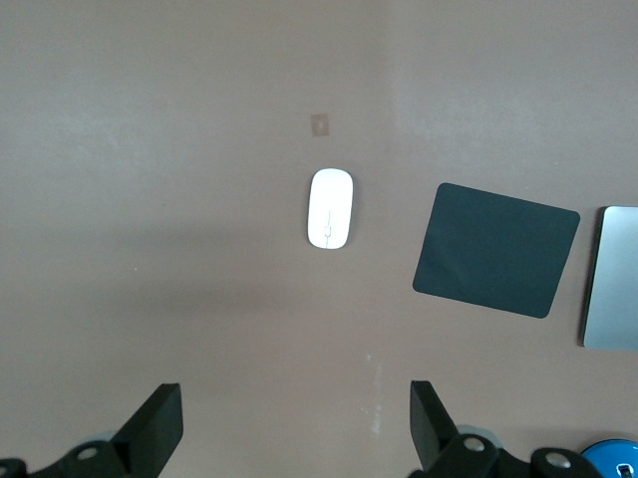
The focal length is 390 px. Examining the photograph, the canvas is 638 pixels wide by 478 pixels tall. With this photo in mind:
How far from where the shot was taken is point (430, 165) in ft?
1.76

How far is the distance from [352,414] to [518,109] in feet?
1.67

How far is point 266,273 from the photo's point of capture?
573 millimetres

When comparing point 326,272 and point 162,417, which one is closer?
point 162,417

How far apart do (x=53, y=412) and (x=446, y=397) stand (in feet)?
2.08

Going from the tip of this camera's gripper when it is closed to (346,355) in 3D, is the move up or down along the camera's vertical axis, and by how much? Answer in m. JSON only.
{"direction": "down", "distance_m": 0.108}

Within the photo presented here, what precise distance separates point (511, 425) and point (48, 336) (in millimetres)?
742

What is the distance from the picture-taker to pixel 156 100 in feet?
1.76

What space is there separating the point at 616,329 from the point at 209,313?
0.60m

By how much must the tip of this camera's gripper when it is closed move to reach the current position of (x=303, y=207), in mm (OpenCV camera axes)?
(-16, -113, 391)

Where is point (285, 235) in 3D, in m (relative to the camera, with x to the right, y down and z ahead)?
(-0.053, -0.011, 0.563)

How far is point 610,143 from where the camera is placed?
0.52m

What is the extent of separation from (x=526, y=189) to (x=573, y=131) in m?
0.10

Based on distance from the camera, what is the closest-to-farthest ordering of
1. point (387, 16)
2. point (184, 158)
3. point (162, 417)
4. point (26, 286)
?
point (162, 417)
point (387, 16)
point (184, 158)
point (26, 286)

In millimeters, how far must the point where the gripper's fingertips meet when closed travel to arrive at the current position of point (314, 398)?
476

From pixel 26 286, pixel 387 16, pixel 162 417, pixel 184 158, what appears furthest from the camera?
pixel 26 286

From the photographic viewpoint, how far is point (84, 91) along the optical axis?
540 mm

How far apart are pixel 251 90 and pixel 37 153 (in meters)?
0.33

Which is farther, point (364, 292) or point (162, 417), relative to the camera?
point (364, 292)

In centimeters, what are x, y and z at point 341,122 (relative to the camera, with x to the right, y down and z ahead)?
(2.7, -16.6, 53.3)

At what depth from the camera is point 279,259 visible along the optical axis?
0.57 m

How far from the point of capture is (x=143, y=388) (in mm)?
614

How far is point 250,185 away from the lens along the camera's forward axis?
553mm

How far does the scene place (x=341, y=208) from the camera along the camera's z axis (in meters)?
0.54

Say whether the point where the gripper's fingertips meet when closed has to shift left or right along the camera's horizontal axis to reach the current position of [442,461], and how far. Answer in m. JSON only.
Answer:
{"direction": "right", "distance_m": 0.041}

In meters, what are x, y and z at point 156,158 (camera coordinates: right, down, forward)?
(-0.238, -0.121, 0.552)

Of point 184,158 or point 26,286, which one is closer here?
point 184,158
